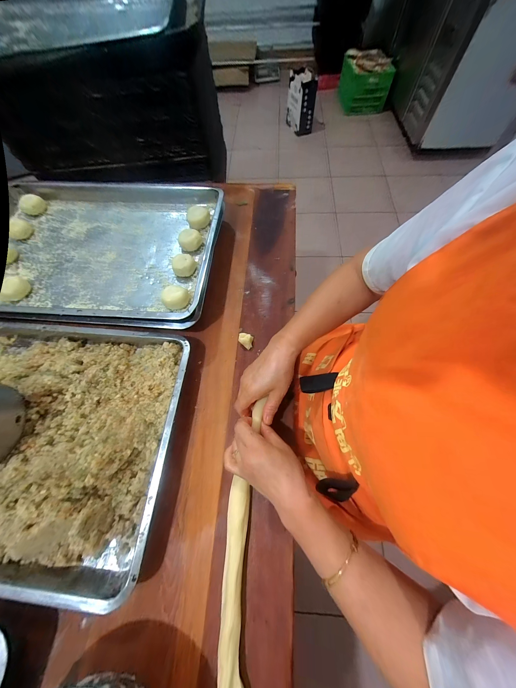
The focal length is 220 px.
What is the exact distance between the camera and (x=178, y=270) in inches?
19.22

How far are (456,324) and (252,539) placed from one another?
38.9 cm

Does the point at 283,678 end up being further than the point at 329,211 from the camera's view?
No

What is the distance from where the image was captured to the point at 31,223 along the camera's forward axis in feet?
1.908

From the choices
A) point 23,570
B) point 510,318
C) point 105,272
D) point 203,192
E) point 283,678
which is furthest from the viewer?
point 203,192

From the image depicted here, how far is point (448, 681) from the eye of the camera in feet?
0.579

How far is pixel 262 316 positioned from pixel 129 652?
21.34 inches

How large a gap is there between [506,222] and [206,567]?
0.507 m

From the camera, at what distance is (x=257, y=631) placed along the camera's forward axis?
29.9 cm

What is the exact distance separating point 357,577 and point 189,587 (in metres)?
0.239

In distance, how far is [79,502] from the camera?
325 mm

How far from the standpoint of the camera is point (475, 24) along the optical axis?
89.7 centimetres

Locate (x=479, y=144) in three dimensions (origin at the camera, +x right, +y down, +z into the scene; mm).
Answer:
(1468, -1325, 1469)

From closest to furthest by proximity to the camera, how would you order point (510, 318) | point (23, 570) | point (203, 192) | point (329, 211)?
point (510, 318)
point (23, 570)
point (203, 192)
point (329, 211)

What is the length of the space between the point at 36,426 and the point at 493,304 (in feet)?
1.814

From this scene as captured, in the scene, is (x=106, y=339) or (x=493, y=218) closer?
(x=493, y=218)

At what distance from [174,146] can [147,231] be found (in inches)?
14.51

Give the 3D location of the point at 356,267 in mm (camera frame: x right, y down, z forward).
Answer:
(160, -123, 359)

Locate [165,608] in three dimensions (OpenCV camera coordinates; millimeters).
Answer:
(-130, 373, 312)

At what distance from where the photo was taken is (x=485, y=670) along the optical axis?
15.0cm

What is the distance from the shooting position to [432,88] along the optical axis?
113.1 cm

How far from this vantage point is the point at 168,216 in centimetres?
58.7

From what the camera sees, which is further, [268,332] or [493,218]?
[268,332]
